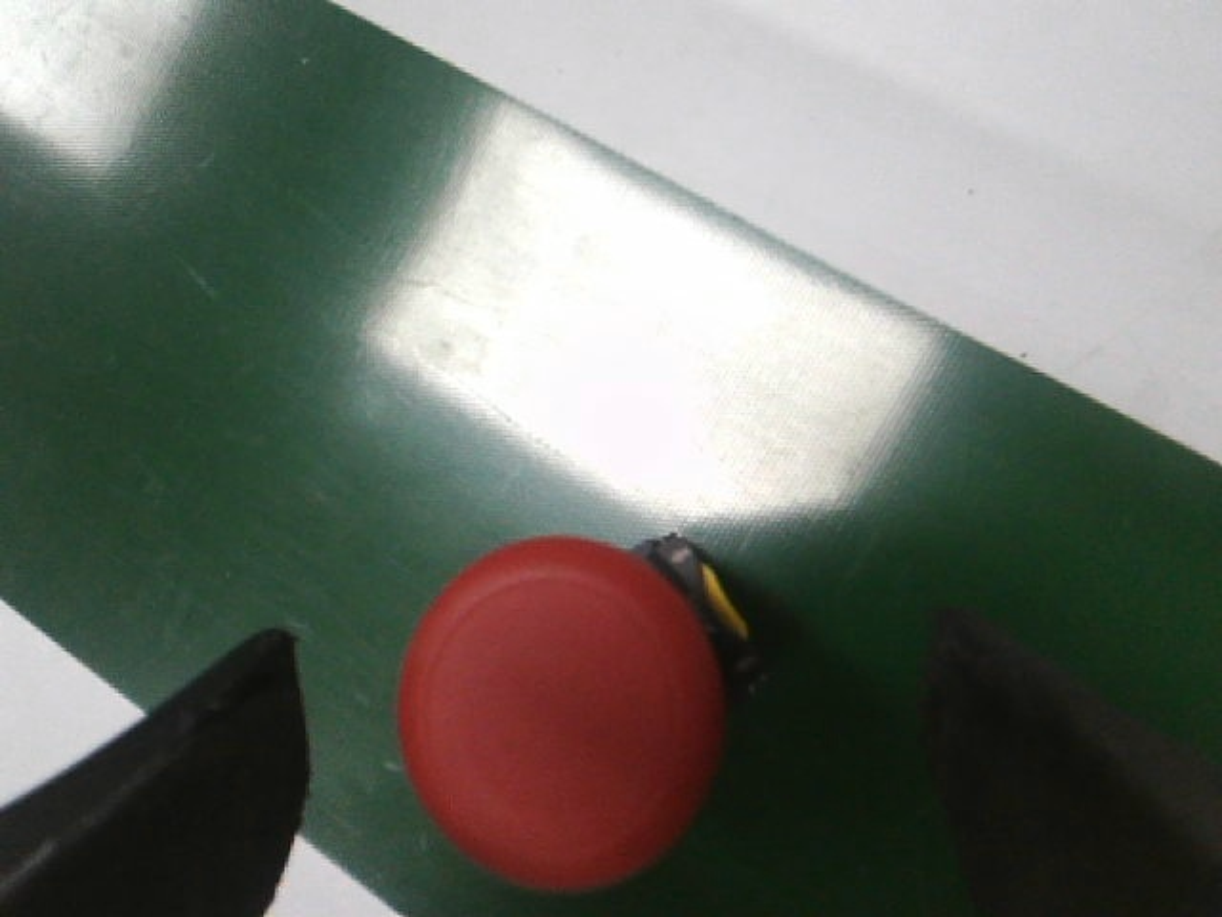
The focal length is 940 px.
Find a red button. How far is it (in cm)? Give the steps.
Position in the image: (562, 698)
Opposite edges: (443, 594), (680, 832)
Span in the image = √((680 − 443)² + (832 − 594)²) = 336 px
Physical span ≈ 4.0 cm
Depth = focal length × physical span / span in the image = 940 × 4.0 / 336 = 11.2 cm
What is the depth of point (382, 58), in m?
0.203
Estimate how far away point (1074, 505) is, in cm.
16.6
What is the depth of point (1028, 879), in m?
0.093
